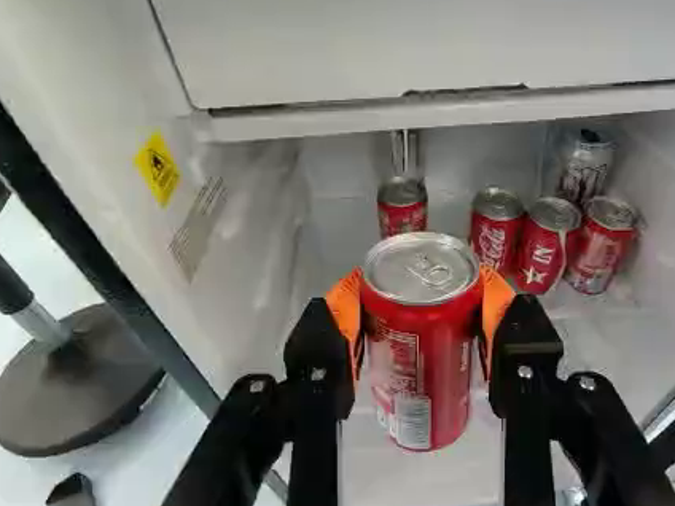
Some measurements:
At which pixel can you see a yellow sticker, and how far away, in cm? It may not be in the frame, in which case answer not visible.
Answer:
(158, 169), 22.2 cm
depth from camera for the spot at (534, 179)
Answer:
56.4 cm
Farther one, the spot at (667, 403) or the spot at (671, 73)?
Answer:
the spot at (667, 403)
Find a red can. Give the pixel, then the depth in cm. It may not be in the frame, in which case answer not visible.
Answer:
(422, 369), 14.7 cm
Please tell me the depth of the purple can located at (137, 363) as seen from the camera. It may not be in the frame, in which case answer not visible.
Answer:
not visible
